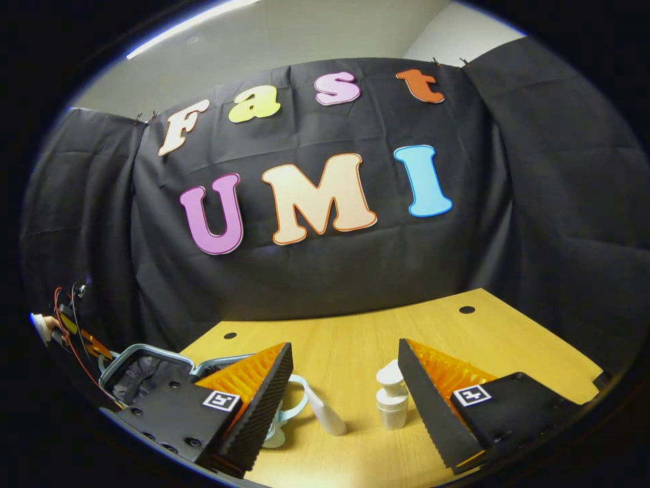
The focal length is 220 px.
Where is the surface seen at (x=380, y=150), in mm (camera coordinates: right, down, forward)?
(206, -407, 741)

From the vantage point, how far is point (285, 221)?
2.504ft

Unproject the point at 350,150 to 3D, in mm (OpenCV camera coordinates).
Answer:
(89, -402, 751)

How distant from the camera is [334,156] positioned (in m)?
0.75

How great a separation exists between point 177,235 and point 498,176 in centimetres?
146.8

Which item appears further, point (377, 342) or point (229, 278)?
point (229, 278)

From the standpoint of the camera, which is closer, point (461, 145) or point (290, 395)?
point (290, 395)

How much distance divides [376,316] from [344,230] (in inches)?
14.65

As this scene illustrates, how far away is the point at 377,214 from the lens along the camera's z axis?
2.434 feet

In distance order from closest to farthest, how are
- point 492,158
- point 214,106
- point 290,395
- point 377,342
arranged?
1. point 290,395
2. point 377,342
3. point 492,158
4. point 214,106

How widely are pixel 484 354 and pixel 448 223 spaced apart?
1.781 feet

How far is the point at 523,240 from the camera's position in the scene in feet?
2.24

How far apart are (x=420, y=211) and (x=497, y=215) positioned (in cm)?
38.8

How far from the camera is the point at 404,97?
720 mm

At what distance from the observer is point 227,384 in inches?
3.21

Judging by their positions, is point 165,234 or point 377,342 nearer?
point 377,342

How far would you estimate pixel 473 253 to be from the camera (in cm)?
73.3

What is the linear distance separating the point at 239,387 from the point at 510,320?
703 mm

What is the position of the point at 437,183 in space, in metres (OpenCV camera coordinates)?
(0.423, -0.267, 0.716)

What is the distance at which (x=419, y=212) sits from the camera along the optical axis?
0.73 meters

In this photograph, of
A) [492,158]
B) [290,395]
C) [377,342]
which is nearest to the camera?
[290,395]

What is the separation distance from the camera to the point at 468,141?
0.69m

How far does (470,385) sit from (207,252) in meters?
0.92
